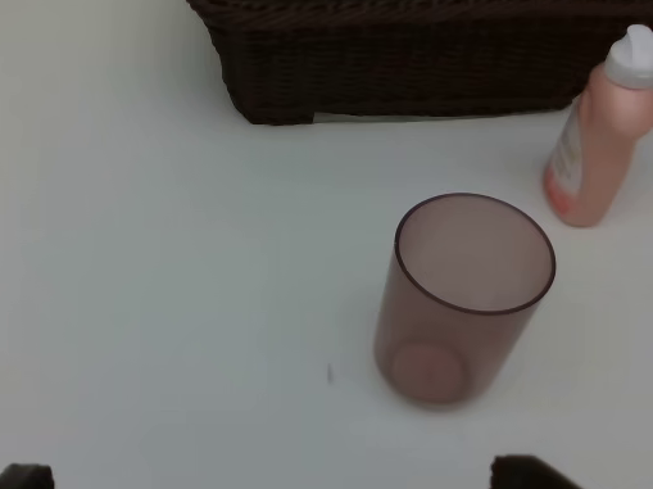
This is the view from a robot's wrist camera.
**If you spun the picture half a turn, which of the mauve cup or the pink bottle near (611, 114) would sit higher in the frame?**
The mauve cup.

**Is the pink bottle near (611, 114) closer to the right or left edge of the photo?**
Right.

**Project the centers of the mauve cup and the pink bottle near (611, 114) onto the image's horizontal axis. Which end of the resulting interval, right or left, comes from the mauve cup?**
Left.

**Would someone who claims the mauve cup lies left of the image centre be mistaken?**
Yes.

